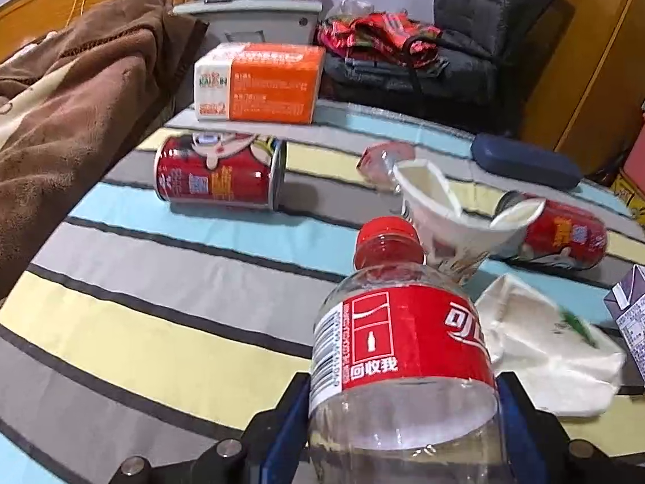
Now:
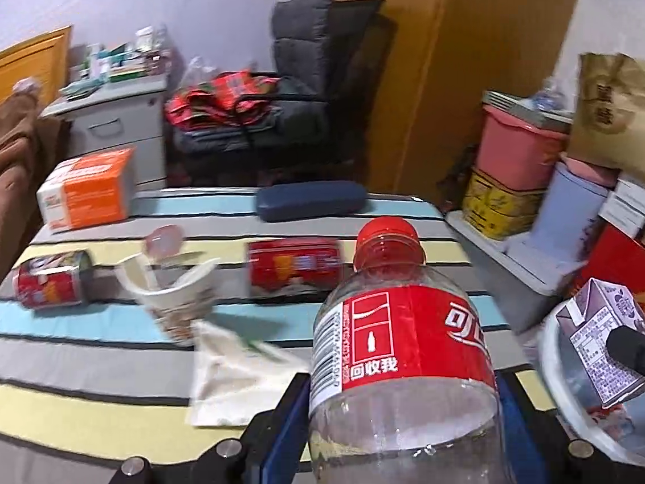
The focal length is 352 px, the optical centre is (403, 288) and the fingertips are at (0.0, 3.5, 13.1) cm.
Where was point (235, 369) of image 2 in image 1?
[522, 344]
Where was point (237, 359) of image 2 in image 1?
[533, 332]
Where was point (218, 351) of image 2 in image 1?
[503, 316]
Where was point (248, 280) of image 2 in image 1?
[523, 236]
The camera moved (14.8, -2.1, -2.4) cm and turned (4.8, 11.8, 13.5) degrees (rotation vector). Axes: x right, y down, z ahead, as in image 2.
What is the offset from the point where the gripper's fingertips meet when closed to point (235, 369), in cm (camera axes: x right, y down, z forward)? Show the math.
Same point in image 1: (522, 344)
Lens distortion: too large to triangulate
Depth ≈ 21.4 cm
Right of the camera ≈ -11.4 cm
Down from the camera ≈ 5.5 cm
From the fingertips = (right, down, depth) - fingertips = (-11.4, 5.5, 21.4) - (0.0, 3.5, 13.1) = (-11.4, 2.0, 8.3) cm
Between the fingers? no
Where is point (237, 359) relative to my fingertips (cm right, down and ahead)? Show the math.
Same point in image 1: (533, 332)
Lens distortion: too large to triangulate
Depth ≈ 21.4 cm
Right of the camera ≈ -11.1 cm
Down from the camera ≈ 4.8 cm
From the fingertips = (right, down, depth) - fingertips = (-11.1, 4.8, 21.4) - (0.0, 3.5, 13.1) = (-11.1, 1.3, 8.3) cm
Between the fingers? no
